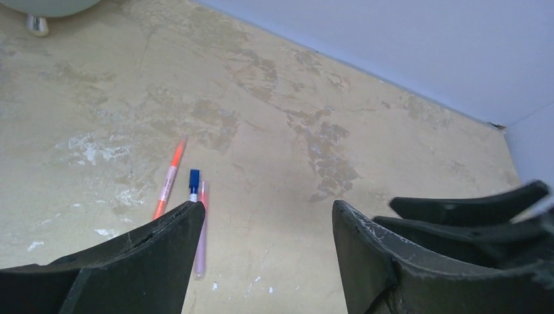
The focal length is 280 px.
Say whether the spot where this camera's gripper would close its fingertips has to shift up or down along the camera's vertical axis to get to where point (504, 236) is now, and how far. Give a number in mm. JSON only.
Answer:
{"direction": "down", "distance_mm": 24}

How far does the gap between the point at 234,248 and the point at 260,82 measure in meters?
0.289

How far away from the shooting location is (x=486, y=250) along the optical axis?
18.2cm

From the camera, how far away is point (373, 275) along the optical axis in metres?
0.083

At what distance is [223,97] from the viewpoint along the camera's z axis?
45.7cm

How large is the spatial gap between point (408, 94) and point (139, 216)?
0.620 metres

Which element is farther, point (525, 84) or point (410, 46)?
point (525, 84)

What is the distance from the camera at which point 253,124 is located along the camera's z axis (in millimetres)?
458

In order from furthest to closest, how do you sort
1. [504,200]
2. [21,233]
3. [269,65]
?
[269,65] → [21,233] → [504,200]

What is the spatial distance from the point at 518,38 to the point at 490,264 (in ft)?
1.982

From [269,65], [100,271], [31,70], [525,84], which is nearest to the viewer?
[100,271]

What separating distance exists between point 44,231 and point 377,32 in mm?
635

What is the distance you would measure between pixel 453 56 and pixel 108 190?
0.701m

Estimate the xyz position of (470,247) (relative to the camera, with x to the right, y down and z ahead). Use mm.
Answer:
(129, 60, 190)

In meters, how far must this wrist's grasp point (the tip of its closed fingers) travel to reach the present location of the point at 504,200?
0.207

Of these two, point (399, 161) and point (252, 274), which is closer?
point (252, 274)

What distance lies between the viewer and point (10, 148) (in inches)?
12.41

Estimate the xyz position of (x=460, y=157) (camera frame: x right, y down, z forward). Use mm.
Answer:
(413, -6, 639)

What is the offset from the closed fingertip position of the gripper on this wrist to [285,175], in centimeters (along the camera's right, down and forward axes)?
(1.5, 0.0, 29.1)

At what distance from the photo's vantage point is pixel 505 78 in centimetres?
65.3

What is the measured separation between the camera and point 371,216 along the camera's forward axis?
0.468m

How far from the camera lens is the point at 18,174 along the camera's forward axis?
308mm

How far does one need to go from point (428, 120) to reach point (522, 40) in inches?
8.98

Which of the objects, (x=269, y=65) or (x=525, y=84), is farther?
(x=525, y=84)

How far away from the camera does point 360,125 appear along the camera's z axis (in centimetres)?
55.4

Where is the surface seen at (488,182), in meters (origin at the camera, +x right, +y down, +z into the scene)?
(0.478, 0.052, 0.639)

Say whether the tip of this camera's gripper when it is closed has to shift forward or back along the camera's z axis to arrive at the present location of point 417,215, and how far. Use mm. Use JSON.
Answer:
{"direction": "forward", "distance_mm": 126}
